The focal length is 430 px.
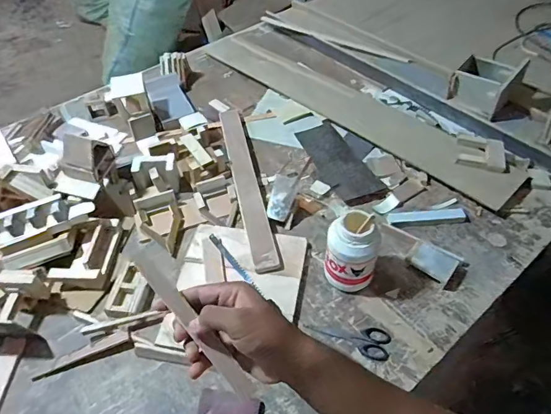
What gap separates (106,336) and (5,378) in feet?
0.58

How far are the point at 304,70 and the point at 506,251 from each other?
81.4 cm

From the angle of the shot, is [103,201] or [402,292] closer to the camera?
[402,292]

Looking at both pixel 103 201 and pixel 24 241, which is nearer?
pixel 24 241

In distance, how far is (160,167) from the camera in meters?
1.03

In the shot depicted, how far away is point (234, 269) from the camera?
2.840 feet

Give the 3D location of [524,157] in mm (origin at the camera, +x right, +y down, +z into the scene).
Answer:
(613, -121, 1059)

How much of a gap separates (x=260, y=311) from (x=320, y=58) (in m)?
1.23

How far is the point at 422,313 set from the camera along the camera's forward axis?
0.81 meters

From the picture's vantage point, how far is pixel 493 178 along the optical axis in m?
1.00

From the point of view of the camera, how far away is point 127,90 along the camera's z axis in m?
1.14

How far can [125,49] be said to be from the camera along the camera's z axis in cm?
264.0

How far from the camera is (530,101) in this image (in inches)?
45.16

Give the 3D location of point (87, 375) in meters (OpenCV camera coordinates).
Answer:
(-0.330, 0.295, 0.756)

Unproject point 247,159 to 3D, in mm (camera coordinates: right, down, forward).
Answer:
(-68, -117, 1065)

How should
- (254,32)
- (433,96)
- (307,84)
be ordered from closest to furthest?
(433,96), (307,84), (254,32)

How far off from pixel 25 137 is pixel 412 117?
1056 mm

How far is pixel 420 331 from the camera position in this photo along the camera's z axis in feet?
2.60

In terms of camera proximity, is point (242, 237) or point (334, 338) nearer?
point (334, 338)

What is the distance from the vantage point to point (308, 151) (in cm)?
111.6

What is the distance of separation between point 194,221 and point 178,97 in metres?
0.47

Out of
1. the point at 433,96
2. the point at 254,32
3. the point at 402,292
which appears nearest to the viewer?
the point at 402,292

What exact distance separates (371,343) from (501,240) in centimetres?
38.5
